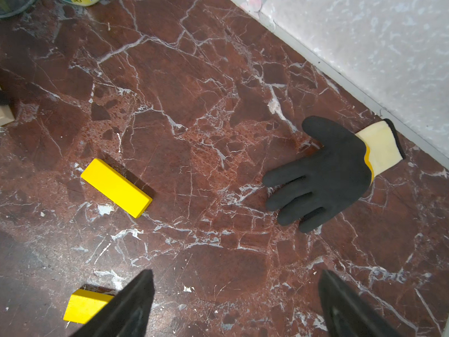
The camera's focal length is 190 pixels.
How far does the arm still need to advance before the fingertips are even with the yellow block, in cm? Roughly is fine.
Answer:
16 cm
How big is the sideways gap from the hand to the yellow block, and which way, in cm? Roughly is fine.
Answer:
left by 16 cm
